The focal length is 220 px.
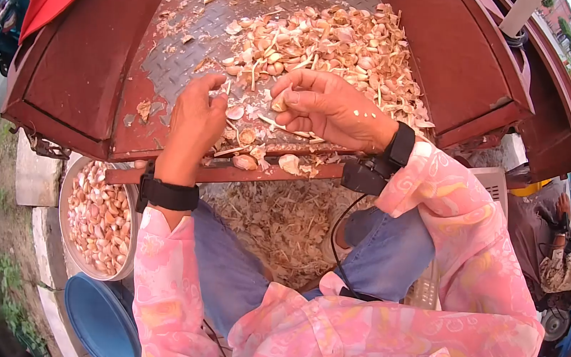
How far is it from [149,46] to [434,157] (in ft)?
1.81

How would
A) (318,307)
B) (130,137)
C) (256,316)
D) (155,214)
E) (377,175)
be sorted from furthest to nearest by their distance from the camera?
(256,316) > (130,137) > (318,307) > (377,175) > (155,214)

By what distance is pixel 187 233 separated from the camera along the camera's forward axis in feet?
0.74

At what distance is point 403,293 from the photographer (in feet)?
1.08

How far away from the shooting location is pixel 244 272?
1.262 feet

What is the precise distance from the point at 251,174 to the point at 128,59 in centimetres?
36.5

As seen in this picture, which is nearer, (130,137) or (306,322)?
(306,322)

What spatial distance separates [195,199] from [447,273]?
0.34 metres

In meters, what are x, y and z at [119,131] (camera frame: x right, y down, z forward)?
(-0.304, -0.082, 0.313)

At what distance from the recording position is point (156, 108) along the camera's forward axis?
1.084 feet

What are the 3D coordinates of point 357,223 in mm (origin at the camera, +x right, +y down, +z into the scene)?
(176, 110, 515)

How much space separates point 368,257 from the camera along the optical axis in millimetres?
351

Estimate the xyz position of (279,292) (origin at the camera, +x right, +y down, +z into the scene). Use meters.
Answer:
(-0.013, 0.231, 0.406)

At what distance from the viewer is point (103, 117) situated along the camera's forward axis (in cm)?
27.5

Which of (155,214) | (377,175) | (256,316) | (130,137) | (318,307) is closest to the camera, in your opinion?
(155,214)

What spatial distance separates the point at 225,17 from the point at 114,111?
12.10 inches

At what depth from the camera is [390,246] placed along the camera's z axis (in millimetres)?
324

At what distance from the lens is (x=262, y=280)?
41.2 cm

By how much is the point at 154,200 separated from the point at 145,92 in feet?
0.85

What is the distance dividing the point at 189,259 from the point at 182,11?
540mm

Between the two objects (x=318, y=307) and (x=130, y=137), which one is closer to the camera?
(x=318, y=307)

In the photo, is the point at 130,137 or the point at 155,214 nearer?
the point at 155,214

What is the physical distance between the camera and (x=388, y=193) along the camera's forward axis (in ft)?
0.78
